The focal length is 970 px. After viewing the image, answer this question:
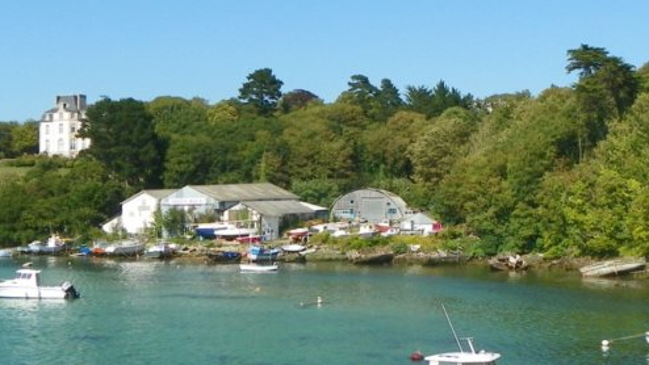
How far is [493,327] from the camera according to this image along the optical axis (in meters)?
61.8

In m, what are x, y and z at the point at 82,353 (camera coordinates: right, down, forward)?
(-13.49, 9.73, 56.50)

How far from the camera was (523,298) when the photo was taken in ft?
253

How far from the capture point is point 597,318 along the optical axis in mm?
63736

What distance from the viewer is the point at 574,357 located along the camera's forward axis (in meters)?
49.8

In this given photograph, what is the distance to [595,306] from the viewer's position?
70.2 meters

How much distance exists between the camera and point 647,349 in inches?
2017

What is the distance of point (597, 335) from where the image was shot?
56681 mm

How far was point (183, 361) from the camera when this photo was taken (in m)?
52.7

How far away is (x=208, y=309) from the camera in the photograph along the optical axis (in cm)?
7665
